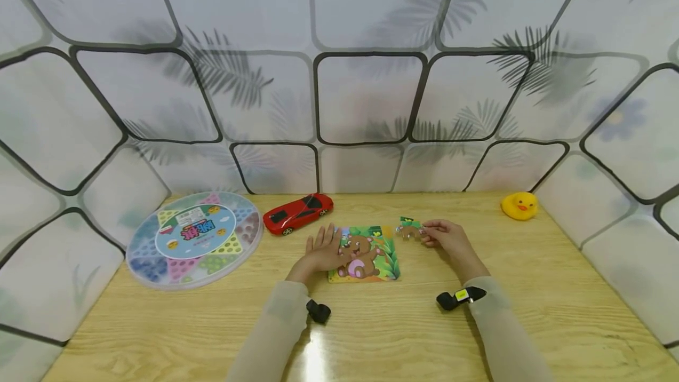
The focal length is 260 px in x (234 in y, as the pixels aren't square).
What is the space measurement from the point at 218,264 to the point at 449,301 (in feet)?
1.452

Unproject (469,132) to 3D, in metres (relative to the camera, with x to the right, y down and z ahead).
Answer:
(0.280, -0.141, 0.555)

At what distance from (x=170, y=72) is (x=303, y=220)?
1.287 feet

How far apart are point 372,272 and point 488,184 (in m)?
0.426

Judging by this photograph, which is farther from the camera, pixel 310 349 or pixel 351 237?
pixel 351 237

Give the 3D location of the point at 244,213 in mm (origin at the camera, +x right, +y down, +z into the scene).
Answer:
(-227, 61, 611)

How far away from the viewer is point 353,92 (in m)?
0.461

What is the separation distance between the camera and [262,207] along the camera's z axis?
2.120ft

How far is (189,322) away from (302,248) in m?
0.244

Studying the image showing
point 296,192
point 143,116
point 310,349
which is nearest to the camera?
point 310,349

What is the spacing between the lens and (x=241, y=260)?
529mm

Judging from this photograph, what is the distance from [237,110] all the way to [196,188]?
29.2 cm

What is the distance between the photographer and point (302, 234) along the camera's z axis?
1.928 feet

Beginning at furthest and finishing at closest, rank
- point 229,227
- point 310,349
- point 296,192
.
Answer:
point 296,192 → point 229,227 → point 310,349

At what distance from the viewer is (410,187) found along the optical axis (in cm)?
67.8

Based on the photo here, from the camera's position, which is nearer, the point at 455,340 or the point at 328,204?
the point at 455,340

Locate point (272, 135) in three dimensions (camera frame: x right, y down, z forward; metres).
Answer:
(-0.141, -0.129, 0.535)

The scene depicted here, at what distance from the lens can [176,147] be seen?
545mm

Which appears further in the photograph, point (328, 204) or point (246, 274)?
point (328, 204)

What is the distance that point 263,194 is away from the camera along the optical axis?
680 mm

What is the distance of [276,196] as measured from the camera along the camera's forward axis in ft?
2.203

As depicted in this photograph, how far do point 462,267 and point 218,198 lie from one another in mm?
578

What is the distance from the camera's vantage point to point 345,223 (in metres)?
0.612
